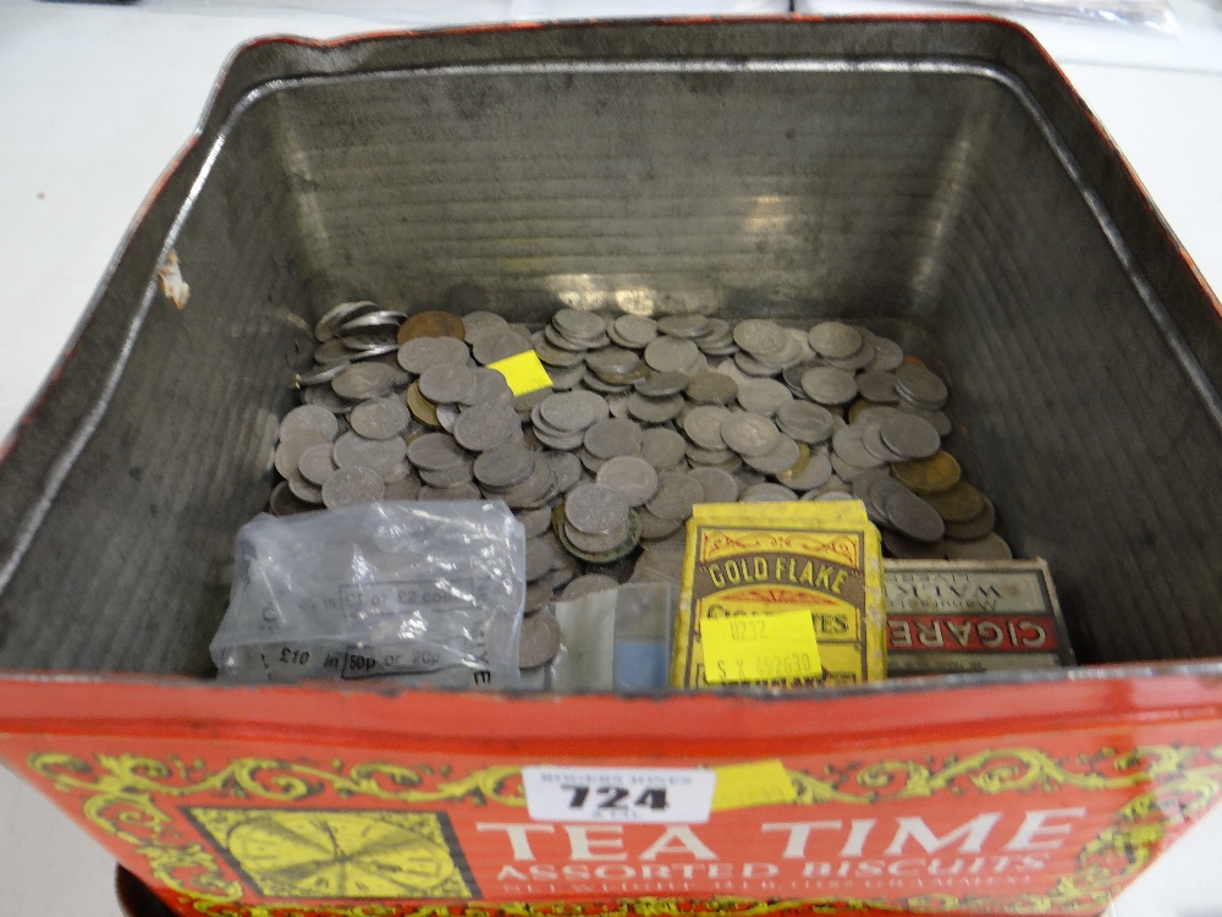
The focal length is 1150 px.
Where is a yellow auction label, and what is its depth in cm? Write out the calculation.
Pixel: (760, 647)
Endpoints: (704, 651), (818, 644)
Size in the image = √((818 - 704)² + (651 - 644)²) = 114 px
Real size ≈ 2.9 cm
Distance from the camera = focal length × real size / size in the image = 1150 × 2.9 / 114 = 29.3 cm
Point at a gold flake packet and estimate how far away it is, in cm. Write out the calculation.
Pixel: (776, 588)
Endpoints: (676, 618), (881, 576)
Size in the image = √((881 - 676)² + (618 - 576)²) = 209 px
Real size ≈ 5.6 cm
Distance from the camera = focal length × real size / size in the image = 1150 × 5.6 / 209 = 30.8 cm
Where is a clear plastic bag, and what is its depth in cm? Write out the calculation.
Pixel: (378, 596)
Endpoints: (229, 608), (524, 586)
Size in the image = √((524 - 229)² + (608 - 586)²) = 296 px
Real size ≈ 8.9 cm
Distance from the camera = focal length × real size / size in the image = 1150 × 8.9 / 296 = 34.6 cm
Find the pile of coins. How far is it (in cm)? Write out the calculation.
Pixel: (626, 430)
Endpoints: (284, 418), (956, 461)
Size in the image = √((956 - 284)² + (461 - 418)²) = 673 px
Real size ≈ 24.2 cm
Distance from the camera = focal length × real size / size in the image = 1150 × 24.2 / 673 = 41.4 cm
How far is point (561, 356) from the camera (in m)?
0.44
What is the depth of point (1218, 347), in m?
0.28
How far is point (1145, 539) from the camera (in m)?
0.31
